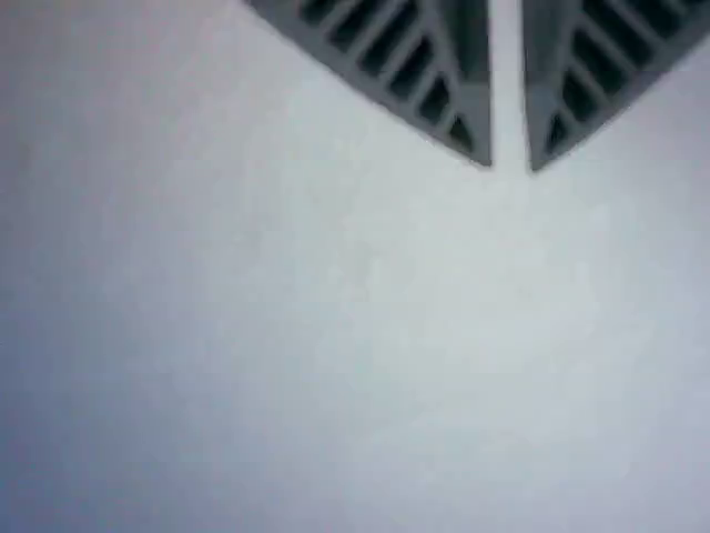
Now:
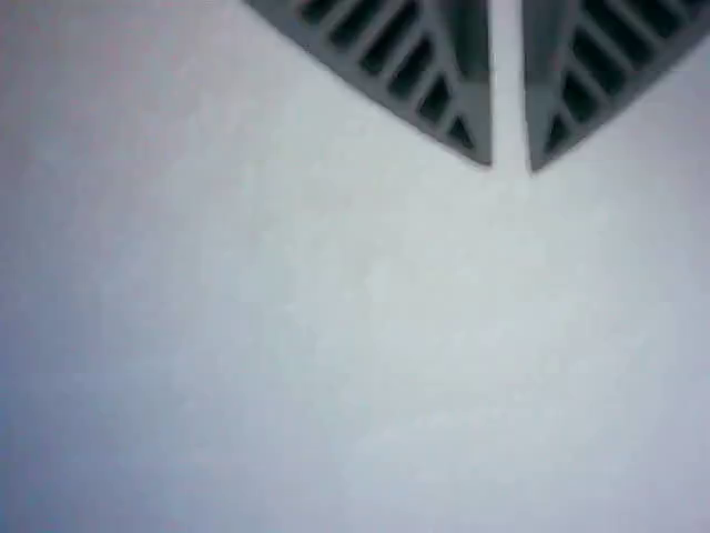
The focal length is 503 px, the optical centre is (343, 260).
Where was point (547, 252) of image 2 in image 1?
[547, 253]
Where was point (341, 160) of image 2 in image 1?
[341, 161]
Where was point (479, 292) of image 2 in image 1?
[480, 293]
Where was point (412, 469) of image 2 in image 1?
[413, 469]
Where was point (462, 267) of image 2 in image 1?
[462, 267]
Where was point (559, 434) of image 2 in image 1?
[559, 434]
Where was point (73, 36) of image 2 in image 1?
[73, 36]
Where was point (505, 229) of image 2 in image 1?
[505, 230]
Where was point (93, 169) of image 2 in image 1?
[94, 170]
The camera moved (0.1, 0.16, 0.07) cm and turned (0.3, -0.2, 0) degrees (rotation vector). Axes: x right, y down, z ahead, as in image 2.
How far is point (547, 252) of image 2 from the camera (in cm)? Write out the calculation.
Match in image 1: (547, 253)
Lens distortion: small
Corrected for the turn = (547, 253) rotated by (-0.3, 0.2, 0) degrees = (549, 256)
Disparity in y = 256 - 252 = 4 px, too small to triangulate
Estimated depth ≈ 19.6 cm
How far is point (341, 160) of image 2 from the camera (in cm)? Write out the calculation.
Match in image 1: (341, 161)
Lens distortion: small
Corrected for the turn = (341, 161) rotated by (-0.3, 0.2, 0) degrees = (343, 164)
Disparity in y = 164 - 160 = 4 px, too small to triangulate
Estimated depth ≈ 21.7 cm
